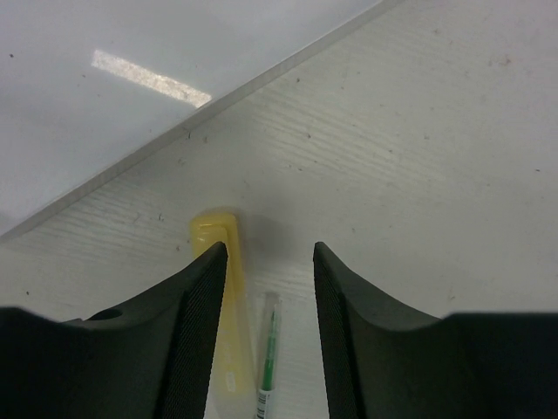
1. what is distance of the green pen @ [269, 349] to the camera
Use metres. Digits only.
0.193
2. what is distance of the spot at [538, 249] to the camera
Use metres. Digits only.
0.200
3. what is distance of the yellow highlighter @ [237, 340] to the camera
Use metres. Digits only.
0.183
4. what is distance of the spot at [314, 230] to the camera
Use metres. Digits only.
0.183
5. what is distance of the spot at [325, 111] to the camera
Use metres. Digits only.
0.172
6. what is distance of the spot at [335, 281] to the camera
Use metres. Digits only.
0.102
